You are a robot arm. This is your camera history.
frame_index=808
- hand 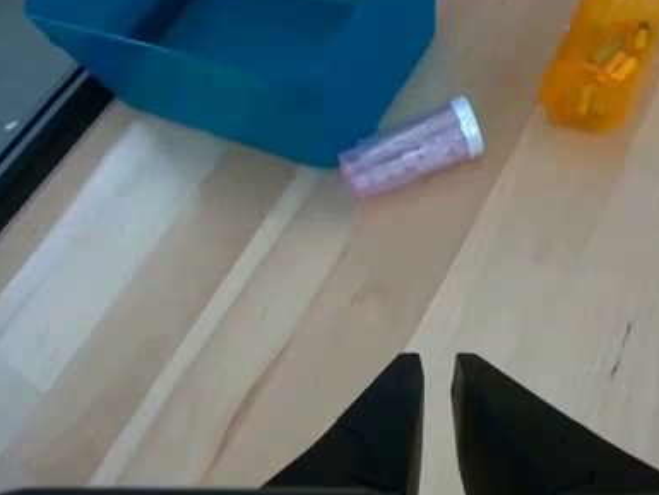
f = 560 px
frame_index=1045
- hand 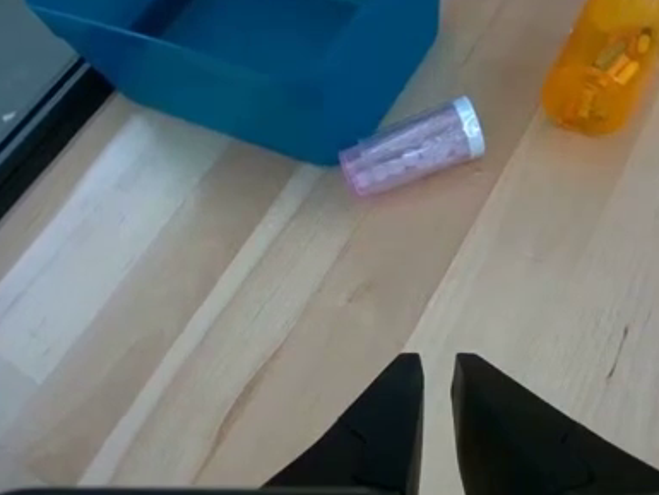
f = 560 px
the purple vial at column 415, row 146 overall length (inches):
2.4
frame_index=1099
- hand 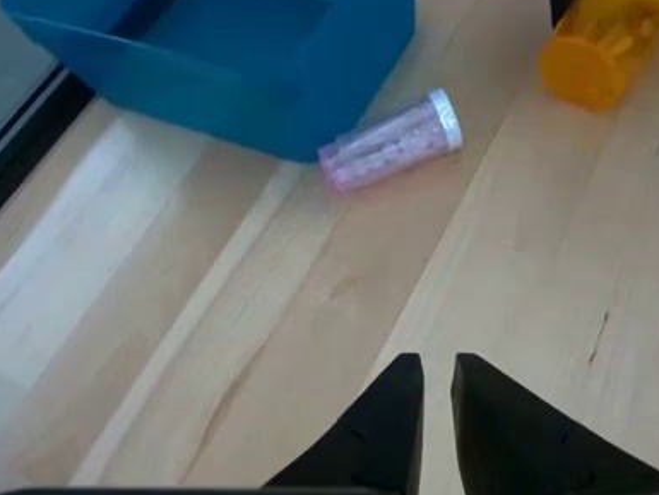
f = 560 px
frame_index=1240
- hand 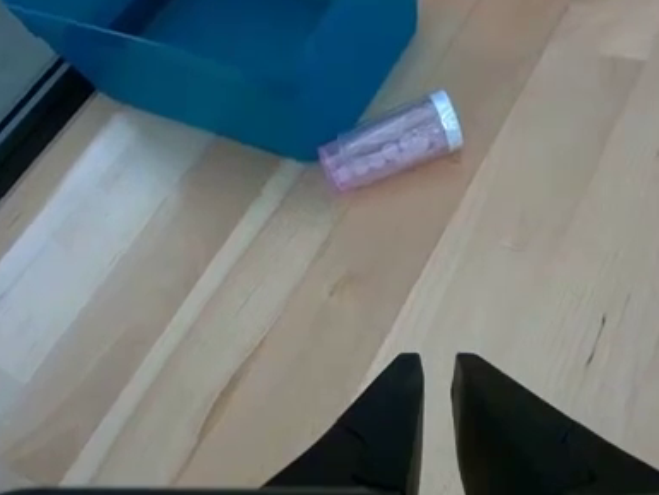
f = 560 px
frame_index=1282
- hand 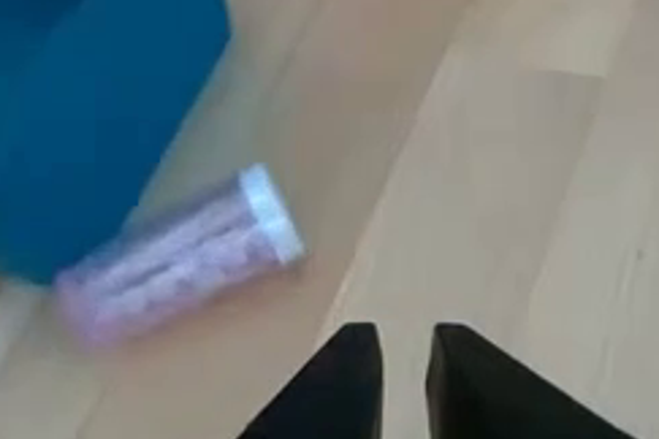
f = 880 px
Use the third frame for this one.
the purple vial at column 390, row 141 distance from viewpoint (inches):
9.7
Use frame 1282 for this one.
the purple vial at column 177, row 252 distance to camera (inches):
8.7
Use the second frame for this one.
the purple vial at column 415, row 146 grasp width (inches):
1.0
